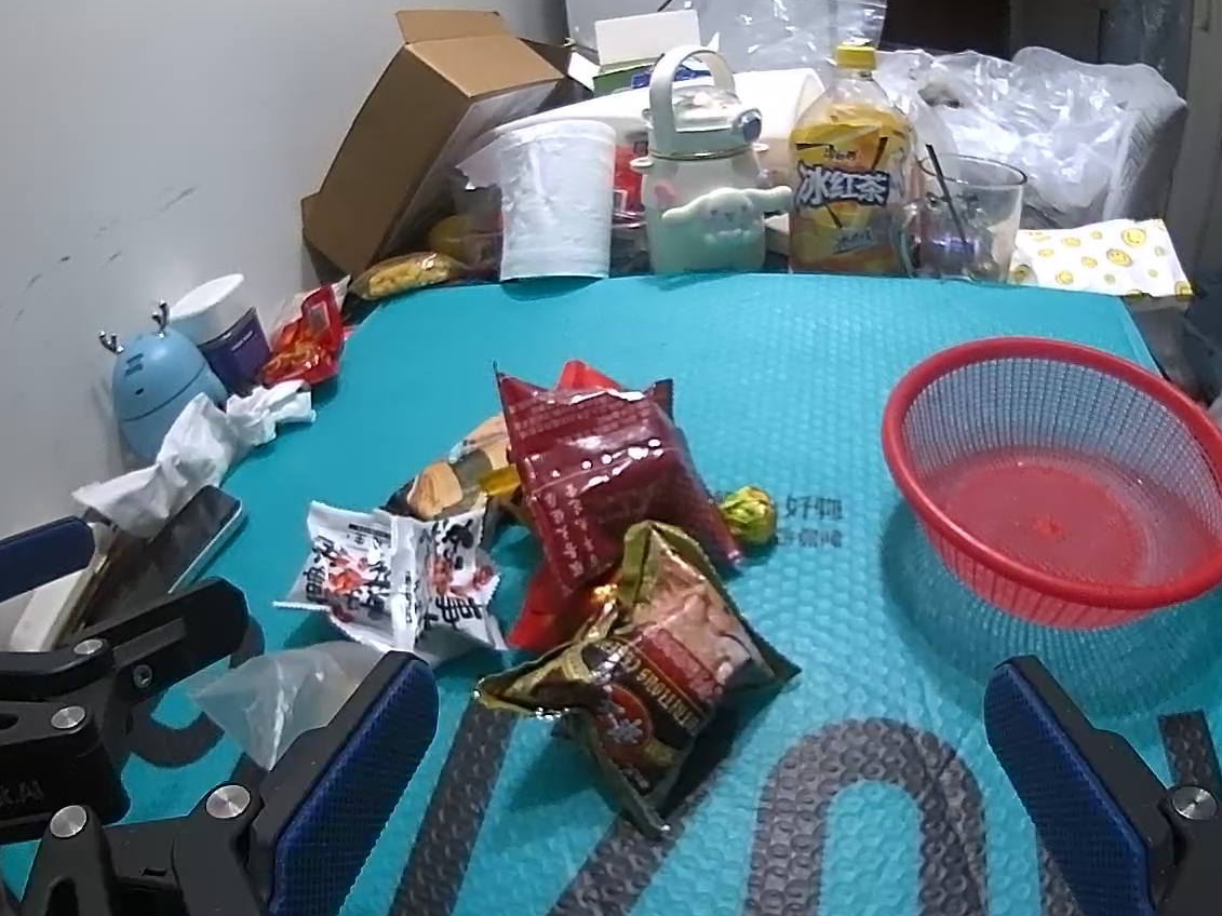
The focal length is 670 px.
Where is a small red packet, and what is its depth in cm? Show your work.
Pixel: (603, 455)
Endpoints: (523, 484), (689, 455)
Size in the image = sqrt((689 - 523)**2 + (484 - 455)**2) = 169 px
Physical size ~ 6.8 cm
Distance = focal length * physical size / size in the image = 670 * 6.8 / 169 = 27.0 cm
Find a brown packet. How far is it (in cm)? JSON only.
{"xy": [669, 650], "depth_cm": 21.5}
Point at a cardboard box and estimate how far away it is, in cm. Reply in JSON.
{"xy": [458, 75], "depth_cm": 47.7}
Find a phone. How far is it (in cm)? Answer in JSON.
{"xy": [146, 563], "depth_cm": 30.8}
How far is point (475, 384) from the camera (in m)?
0.432
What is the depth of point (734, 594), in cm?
29.0
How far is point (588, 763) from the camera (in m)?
0.231
